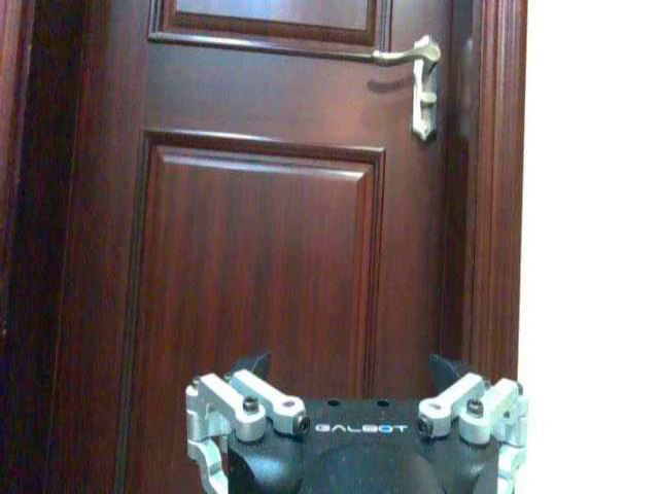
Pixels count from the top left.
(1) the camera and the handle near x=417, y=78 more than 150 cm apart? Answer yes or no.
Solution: no
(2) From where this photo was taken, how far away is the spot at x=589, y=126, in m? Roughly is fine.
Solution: 0.51 m
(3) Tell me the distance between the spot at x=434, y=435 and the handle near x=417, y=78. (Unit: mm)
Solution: 558 mm
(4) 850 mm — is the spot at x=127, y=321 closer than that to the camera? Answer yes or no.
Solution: yes
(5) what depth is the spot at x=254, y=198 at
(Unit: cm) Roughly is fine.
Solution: 59 cm
